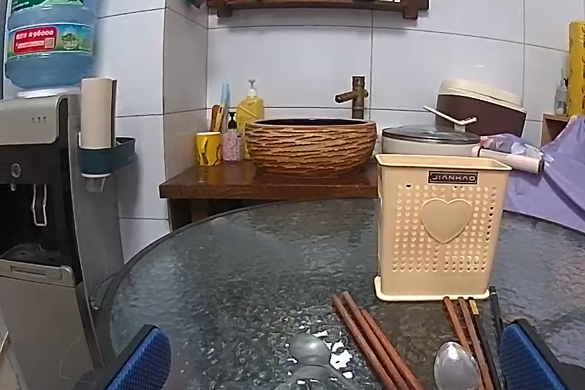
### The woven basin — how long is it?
352 millimetres

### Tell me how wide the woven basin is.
147 millimetres

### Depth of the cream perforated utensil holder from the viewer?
422 millimetres

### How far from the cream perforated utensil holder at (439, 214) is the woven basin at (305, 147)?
666 millimetres

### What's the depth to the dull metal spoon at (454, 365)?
305 millimetres

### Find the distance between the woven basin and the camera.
1042 millimetres

